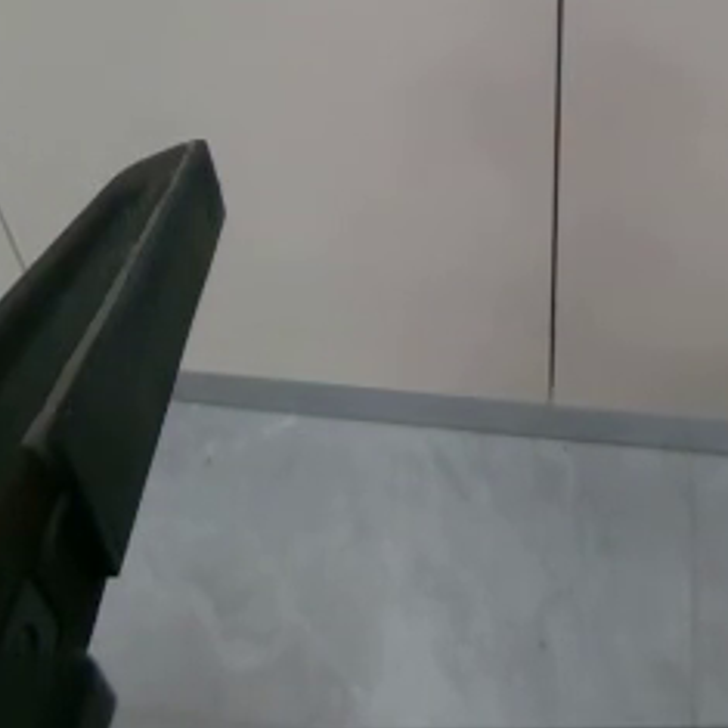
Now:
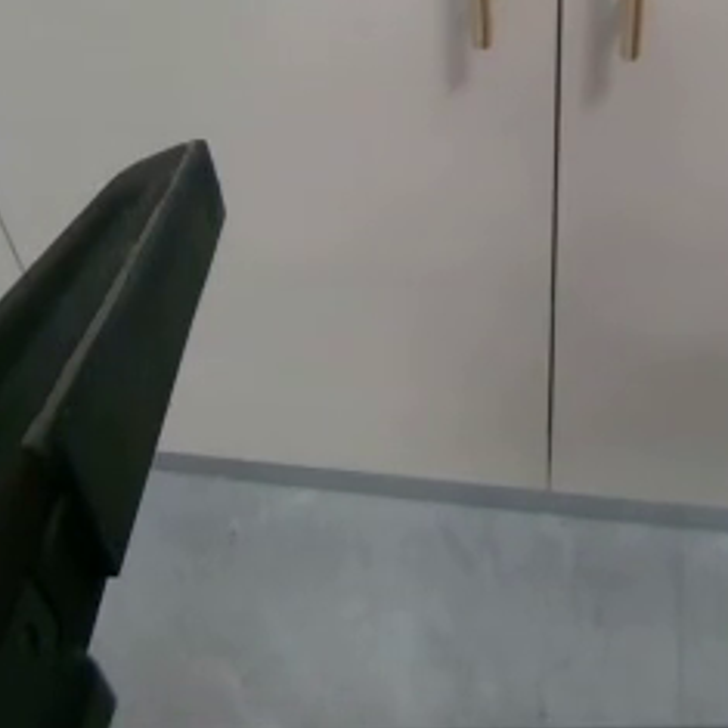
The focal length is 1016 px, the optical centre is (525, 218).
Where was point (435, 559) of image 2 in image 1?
[427, 485]
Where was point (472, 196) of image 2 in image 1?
[466, 41]
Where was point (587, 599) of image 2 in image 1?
[591, 526]
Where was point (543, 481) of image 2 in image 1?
[545, 395]
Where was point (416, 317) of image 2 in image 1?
[405, 193]
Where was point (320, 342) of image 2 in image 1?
[299, 225]
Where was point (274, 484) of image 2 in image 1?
[253, 409]
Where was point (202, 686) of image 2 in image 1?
[172, 616]
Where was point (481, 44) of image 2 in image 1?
out of view
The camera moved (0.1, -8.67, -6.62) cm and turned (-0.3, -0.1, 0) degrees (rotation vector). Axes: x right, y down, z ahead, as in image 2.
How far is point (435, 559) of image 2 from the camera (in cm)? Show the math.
Match in image 1: (427, 485)
Lens distortion: small
Corrected for the turn = (427, 485) rotated by (0.3, 0.1, 0) degrees = (429, 479)
Parallax in y = 479 - 559 = -80 px
Pixels from centre = 479 - 218 = 261 px
Depth = (focal length * move down - pixels from centre * move ahead) / parallax = (1016 * (-8.67) - 261 * (-6.62)) / (-80) = (-8808.72 - (-1727.82)) / (-80) = -7080.9 / (-80) = 88.5 cm
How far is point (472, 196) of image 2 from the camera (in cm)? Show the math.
Match in image 1: (466, 41)
Lens distortion: small
Corrected for the turn = (466, 41) rotated by (0.3, 0.1, 0) degrees = (468, 36)
Parallax in y = 36 - 196 = -160 px
Pixels from centre = 36 - 218 = -182 px
Depth = (focal length * move down - pixels from centre * move ahead) / parallax = (1016 * (-8.67) - (-182) * (-6.62)) / (-160) = (-8808.72 - 1204.84) / (-160) = -10013.56 / (-160) = 62.6 cm
